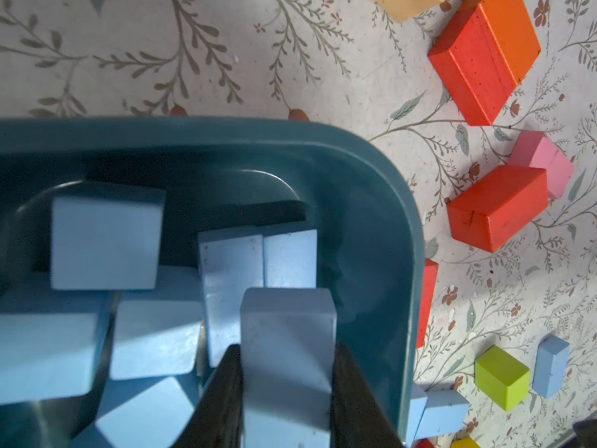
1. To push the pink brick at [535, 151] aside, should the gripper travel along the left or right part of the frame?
right
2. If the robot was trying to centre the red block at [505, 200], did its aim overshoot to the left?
yes
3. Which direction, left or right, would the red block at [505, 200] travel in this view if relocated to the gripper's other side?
left
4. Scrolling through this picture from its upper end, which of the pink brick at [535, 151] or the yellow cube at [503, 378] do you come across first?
the pink brick
